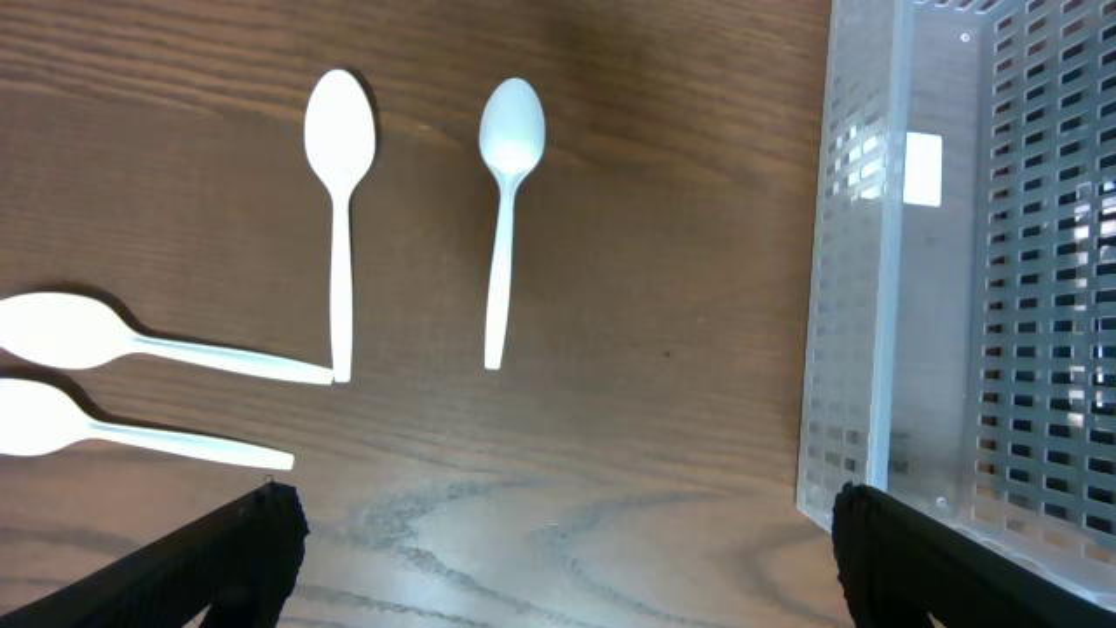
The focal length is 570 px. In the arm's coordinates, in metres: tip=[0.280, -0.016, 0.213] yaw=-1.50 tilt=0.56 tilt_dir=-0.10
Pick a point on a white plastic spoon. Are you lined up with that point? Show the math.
White plastic spoon: at (44, 421)
Where the gripper would land: (518, 411)
Offset right in the image ≈ -0.244 m
Offset up in the image ≈ -0.007 m
Image right, in the arm's axes = (cos(yaw), sin(yaw)) = (cos(-1.50), sin(-1.50)) = (0.071, -0.997)
Image up, in the arm's axes = (-sin(yaw), cos(yaw)) = (0.997, 0.071)
Move = offset right × image right + offset up × image up = -0.244 × (0.071, -0.997) + (-0.007) × (0.997, 0.071) = (-0.024, 0.243) m
New position = tip + move = (0.280, -0.016) + (-0.024, 0.243) = (0.256, 0.227) m
Length of the move = √((-0.024)² + 0.243²) = 0.244 m
Lined up (within 0.02 m)? 0.244 ≥ 0.02, so no
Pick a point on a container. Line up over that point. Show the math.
Container: at (959, 386)
Where the gripper would land: (518, 411)
Offset right in the image ≈ 0.269 m
Offset up in the image ≈ 0.015 m
Image right, in the arm's axes = (cos(yaw), sin(yaw)) = (cos(-1.50), sin(-1.50)) = (0.071, -0.997)
Image up, in the arm's axes = (-sin(yaw), cos(yaw)) = (0.997, 0.071)
Move = offset right × image right + offset up × image up = 0.269 × (0.071, -0.997) + 0.015 × (0.997, 0.071) = (0.034, -0.267) m
New position = tip + move = (0.280, -0.016) + (0.034, -0.267) = (0.314, -0.283) m
Length of the move = √(0.034² + (-0.267)²) = 0.269 m
Lined up before the move (within 0.02 m)? 0.269 ≥ 0.02, so no
